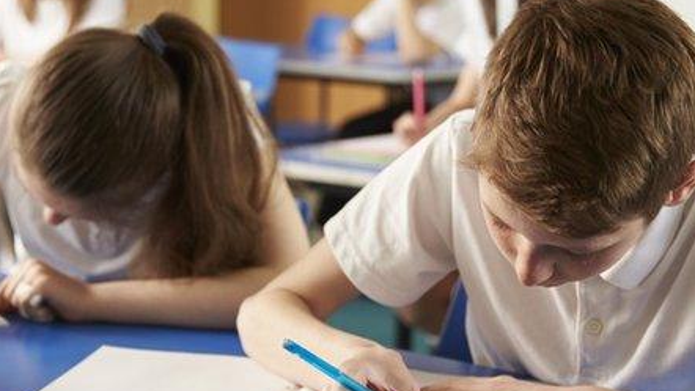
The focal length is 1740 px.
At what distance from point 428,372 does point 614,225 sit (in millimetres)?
372

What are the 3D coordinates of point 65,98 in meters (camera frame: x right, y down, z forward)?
(-0.30, -0.10, 1.82)

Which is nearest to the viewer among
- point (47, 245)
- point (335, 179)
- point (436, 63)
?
point (47, 245)

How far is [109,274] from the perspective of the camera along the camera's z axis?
2.12 metres

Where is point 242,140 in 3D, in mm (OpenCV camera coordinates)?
(-119, -63, 1985)

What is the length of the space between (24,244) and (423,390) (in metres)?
0.83

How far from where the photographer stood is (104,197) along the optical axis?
1.85 meters

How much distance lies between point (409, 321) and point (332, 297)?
1.36 m

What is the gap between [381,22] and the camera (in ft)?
19.1

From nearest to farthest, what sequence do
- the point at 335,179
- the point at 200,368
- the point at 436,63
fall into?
the point at 200,368 → the point at 335,179 → the point at 436,63

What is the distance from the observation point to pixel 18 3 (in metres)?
5.20

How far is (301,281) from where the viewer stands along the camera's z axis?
1.76 m

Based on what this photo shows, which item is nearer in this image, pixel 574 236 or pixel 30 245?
pixel 574 236

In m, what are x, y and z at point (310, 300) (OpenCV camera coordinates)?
(-0.04, 0.11, 1.75)

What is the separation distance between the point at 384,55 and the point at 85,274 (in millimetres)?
3599

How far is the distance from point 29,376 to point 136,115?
34cm

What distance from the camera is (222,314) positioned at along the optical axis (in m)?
1.92

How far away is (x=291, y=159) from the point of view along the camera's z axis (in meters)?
3.12

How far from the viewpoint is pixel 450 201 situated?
1696 mm

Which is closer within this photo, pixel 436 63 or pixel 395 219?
pixel 395 219

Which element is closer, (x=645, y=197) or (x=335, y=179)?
(x=645, y=197)

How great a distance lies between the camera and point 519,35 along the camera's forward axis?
1.41m

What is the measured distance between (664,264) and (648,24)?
27cm
